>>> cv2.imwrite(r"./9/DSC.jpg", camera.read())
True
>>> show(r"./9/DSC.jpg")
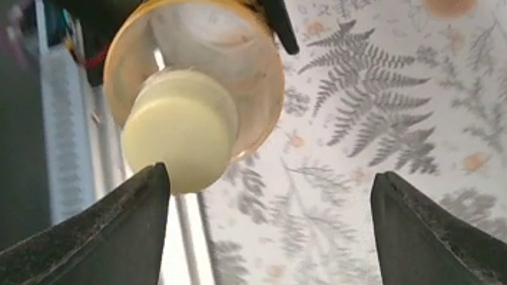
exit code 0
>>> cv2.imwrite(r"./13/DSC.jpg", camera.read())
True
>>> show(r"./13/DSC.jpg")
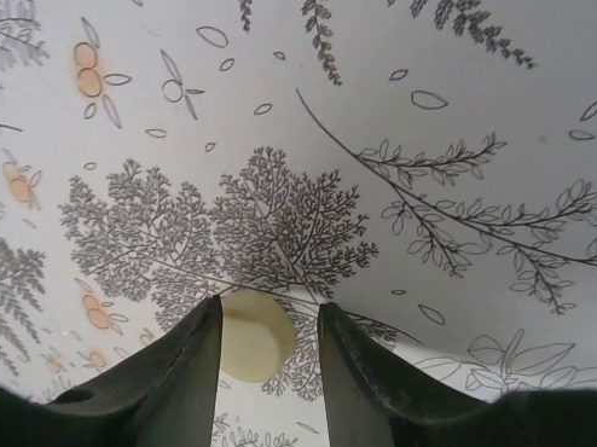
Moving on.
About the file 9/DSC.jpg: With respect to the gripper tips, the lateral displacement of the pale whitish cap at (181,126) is 0.023m to the left.
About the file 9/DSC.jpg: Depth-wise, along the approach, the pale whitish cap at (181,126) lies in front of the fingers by 0.011m.
